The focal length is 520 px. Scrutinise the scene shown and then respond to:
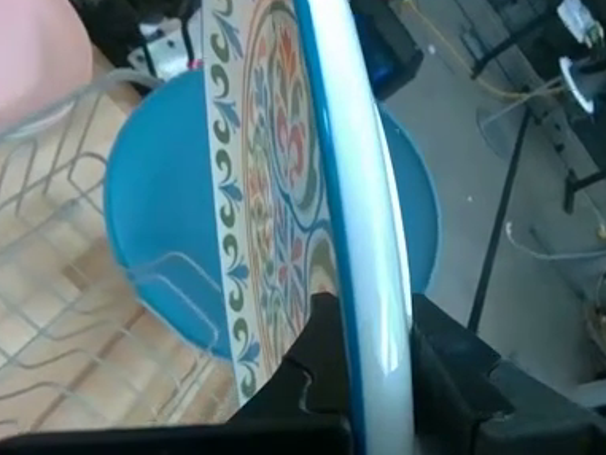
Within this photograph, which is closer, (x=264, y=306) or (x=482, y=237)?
(x=264, y=306)

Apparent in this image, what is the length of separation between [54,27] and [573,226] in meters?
4.089

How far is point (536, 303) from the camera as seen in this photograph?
289.7 centimetres

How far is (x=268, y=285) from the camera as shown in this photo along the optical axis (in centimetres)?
16.7

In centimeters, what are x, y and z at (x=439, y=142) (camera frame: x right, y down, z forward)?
(80.1, -49.6, 297.4)

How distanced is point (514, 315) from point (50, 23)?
103.47 inches

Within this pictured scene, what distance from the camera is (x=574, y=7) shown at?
353.7 centimetres

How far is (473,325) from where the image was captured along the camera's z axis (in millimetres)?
2354

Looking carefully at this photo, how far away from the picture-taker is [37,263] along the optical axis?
16.80 inches

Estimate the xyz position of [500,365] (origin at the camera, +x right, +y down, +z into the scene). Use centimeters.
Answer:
(2.9, 2.0, 7.3)

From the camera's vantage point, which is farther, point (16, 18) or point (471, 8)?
point (471, 8)

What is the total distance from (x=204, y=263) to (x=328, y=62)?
388mm

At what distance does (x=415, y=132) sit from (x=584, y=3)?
6.199 feet

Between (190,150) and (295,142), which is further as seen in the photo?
(190,150)

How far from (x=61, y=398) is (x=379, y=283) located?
39.5 centimetres

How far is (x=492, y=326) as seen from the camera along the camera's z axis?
2460 mm

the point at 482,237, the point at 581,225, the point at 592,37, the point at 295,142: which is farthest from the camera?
the point at 581,225

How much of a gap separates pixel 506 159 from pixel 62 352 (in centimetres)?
357.8

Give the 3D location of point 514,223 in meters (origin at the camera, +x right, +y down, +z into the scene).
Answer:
(1.331, -0.025, 3.157)

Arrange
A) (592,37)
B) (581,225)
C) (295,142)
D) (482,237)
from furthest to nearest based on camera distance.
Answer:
(581,225), (592,37), (482,237), (295,142)

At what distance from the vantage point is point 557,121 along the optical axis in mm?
4103

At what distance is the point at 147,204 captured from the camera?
0.428 metres

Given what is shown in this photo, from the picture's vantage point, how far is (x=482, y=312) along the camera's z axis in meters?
2.461
